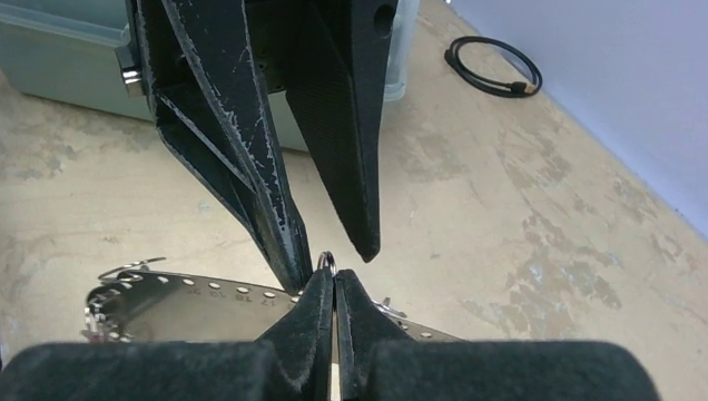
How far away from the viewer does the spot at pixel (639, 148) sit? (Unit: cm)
65.8 cm or so.
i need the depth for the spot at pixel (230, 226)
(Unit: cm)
Its depth is about 46.3 cm.
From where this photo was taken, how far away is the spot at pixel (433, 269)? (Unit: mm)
Approximately 479 mm.
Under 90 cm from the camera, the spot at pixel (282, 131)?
Yes.
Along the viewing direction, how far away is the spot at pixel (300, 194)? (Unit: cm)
50.4 cm, roughly.
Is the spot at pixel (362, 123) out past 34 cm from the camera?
No.
